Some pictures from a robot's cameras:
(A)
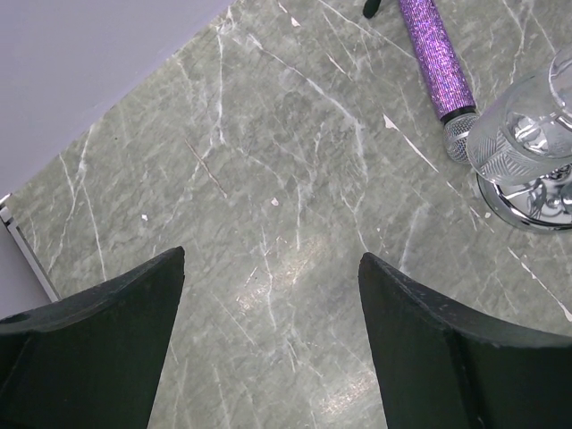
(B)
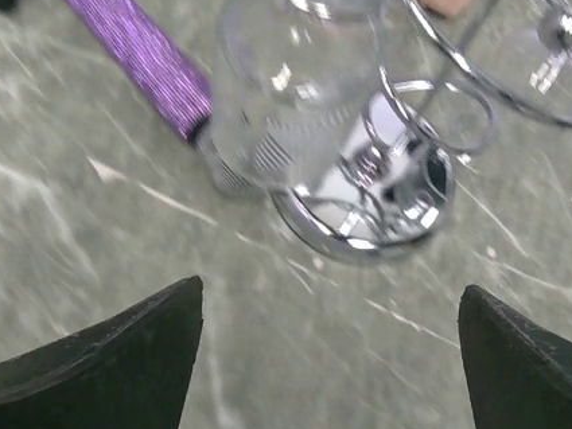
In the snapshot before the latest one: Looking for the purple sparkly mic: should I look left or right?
right
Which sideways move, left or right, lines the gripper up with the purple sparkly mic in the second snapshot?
left
